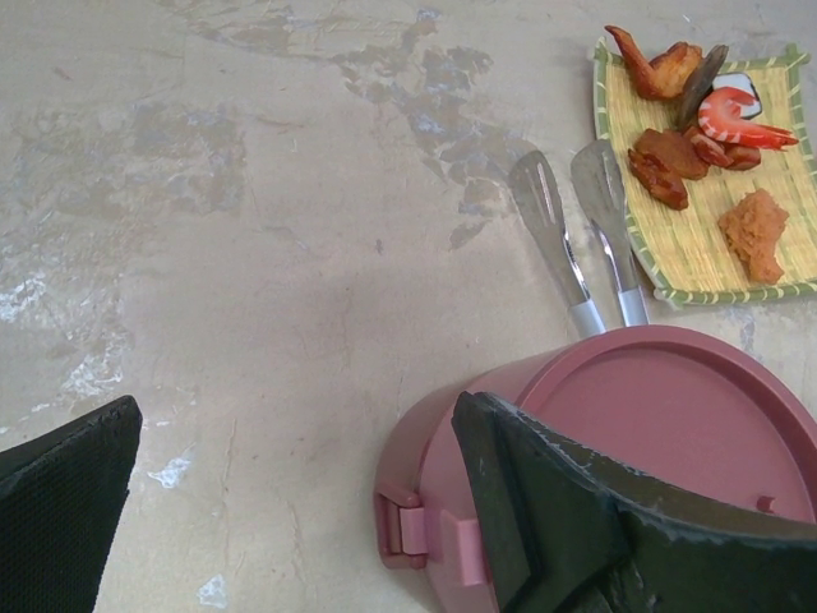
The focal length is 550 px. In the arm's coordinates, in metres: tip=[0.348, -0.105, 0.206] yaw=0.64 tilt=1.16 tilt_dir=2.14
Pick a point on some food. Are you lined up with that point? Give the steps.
Food: pixel (752, 224)
Spot straight below the gripper: (263, 448)
Gap right in the image ≈ 0.356 m
Gap up in the image ≈ 0.166 m
Image right, in the arm's axes = (cos(yaw), sin(yaw)) = (cos(0.64), sin(0.64)) = (0.802, 0.597)
Image up, in the arm's axes = (-sin(yaw), cos(yaw)) = (-0.597, 0.802)
Move = gap right × image right + gap up × image up = 0.356 × (0.802, 0.597) + 0.166 × (-0.597, 0.802) = (0.186, 0.346) m
Goal = tip + move = (0.348, -0.105) + (0.186, 0.346) = (0.534, 0.241) m
Length of the move = √(0.186² + 0.346²) = 0.393 m
Lined up (within 0.02 m)? 0.393 ≥ 0.02, so no
